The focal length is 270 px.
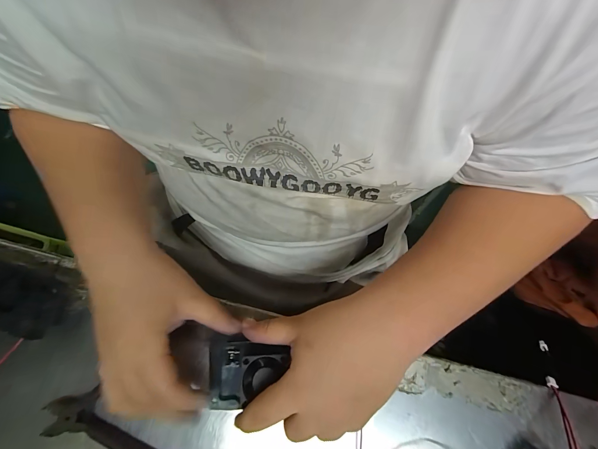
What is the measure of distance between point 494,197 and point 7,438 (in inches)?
19.65

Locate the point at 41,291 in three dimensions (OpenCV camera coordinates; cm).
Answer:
(-26.6, 6.9, 27.4)

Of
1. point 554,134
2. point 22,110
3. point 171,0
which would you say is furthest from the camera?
point 22,110

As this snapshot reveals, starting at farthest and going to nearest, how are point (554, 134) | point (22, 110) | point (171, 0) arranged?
point (22, 110)
point (554, 134)
point (171, 0)

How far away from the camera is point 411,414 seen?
0.804ft

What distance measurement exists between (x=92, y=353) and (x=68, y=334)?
3.0 cm

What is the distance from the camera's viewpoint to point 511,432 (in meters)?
0.239

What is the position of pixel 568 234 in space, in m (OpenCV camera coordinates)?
(0.226, 0.009, 0.223)

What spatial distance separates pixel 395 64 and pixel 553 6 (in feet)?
0.217

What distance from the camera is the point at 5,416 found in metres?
0.255

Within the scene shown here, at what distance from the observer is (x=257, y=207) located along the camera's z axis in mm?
260

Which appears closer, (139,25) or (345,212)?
(139,25)

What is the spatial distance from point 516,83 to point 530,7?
0.042 meters

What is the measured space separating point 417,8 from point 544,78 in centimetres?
8.5

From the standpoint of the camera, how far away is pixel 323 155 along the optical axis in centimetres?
19.3

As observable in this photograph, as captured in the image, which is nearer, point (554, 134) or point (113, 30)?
point (113, 30)

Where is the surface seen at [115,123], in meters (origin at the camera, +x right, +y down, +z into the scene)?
(-0.154, -0.085, 0.223)

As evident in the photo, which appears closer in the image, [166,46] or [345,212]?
[166,46]

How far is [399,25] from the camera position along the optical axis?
12.9 cm

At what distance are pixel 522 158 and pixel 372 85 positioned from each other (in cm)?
14.0

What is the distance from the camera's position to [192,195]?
28.8 centimetres

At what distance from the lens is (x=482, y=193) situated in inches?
9.45

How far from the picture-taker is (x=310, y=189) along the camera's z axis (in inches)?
9.02
